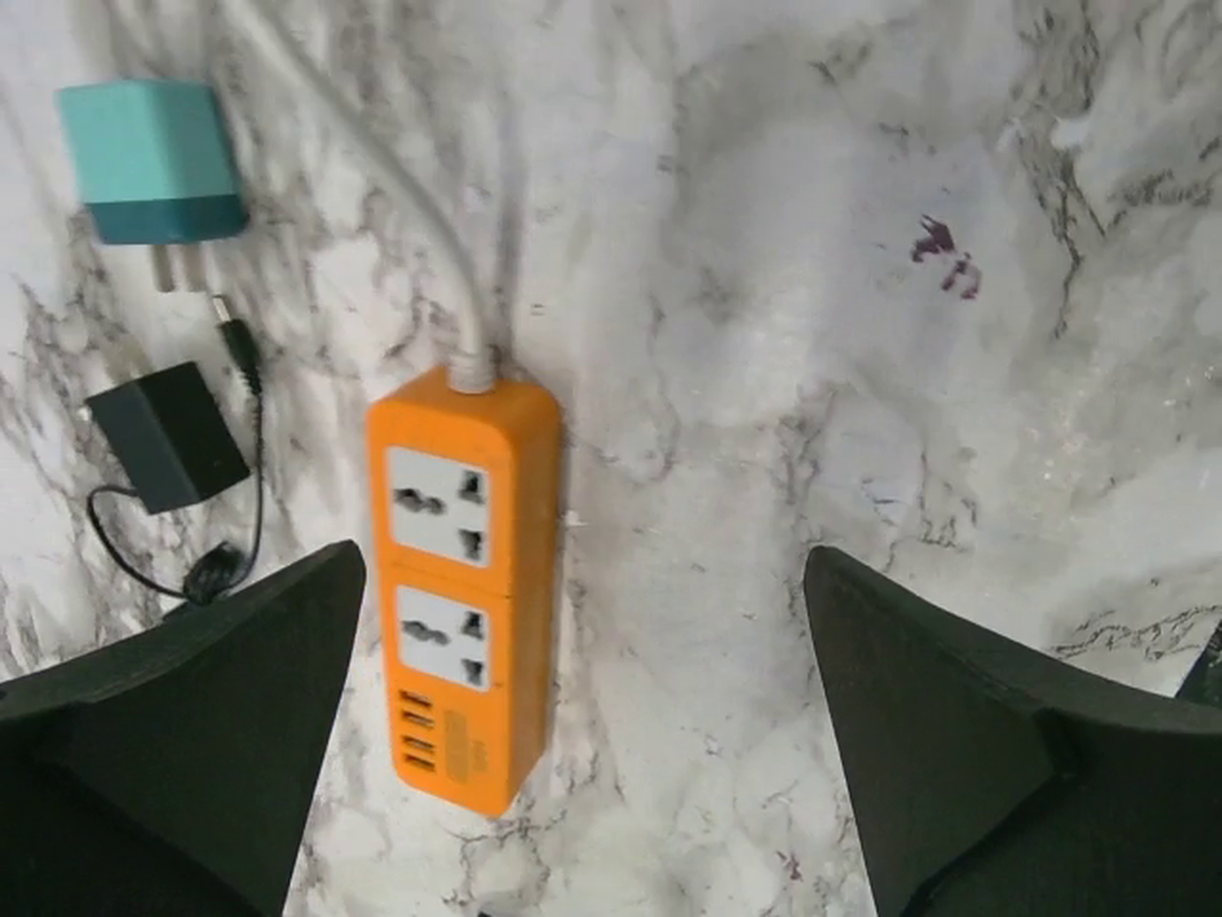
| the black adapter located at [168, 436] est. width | 4 centimeters |
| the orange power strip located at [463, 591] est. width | 6 centimeters |
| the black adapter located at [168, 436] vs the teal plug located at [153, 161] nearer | the teal plug |
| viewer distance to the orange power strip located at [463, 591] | 23 centimeters |
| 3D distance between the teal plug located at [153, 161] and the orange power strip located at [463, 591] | 15 centimeters |
